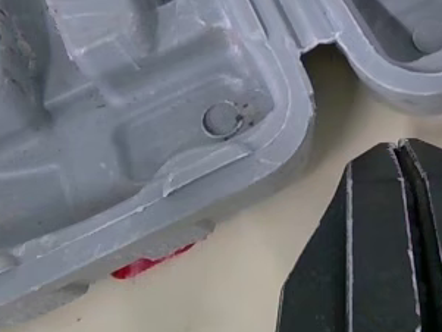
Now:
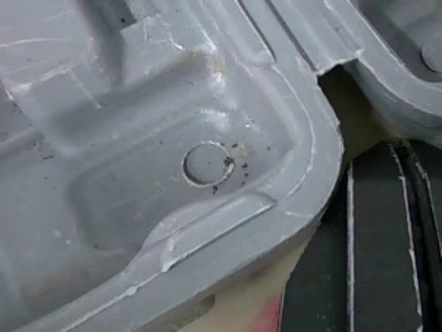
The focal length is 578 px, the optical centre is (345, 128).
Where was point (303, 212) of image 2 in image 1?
[273, 160]
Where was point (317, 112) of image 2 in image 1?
[296, 82]
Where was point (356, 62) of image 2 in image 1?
[335, 42]
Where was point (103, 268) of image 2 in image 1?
[133, 194]
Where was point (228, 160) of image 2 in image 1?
[238, 117]
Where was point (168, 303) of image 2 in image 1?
[165, 220]
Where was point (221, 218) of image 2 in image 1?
[210, 160]
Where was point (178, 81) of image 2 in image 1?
[200, 51]
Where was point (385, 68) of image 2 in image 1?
[357, 48]
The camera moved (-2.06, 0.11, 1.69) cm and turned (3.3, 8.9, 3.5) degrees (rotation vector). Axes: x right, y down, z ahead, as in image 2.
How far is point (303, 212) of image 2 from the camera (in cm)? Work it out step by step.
Match in image 1: (273, 160)
Lens distortion: small
With the camera's turn undone = (273, 160) rotated by (-3.3, -8.9, -3.5) degrees = (182, 202)
Disparity in x = 182 - 303 = -121 px
Pixels from centre = 182 - 345 = -163 px
Depth = (focal length * move right - pixels from centre * move ahead) / disparity = (578 * (-2.06) - (-163) * 1.69) / (-121) = (-1190.68 - (-275.47)) / (-121) = -915.21 / (-121) = 7.6 cm
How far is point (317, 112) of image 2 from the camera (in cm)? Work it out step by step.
Match in image 1: (296, 82)
Lens distortion: small
With the camera's turn undone = (296, 82) rotated by (-3.3, -8.9, -3.5) degrees = (202, 121)
Disparity in x = 202 - 317 = -115 px
Pixels from centre = 202 - 345 = -143 px
Depth = (focal length * move right - pixels from centre * move ahead) / disparity = (578 * (-2.06) - (-143) * 1.69) / (-115) = (-1190.68 - (-241.67)) / (-115) = -949.01 / (-115) = 8.3 cm
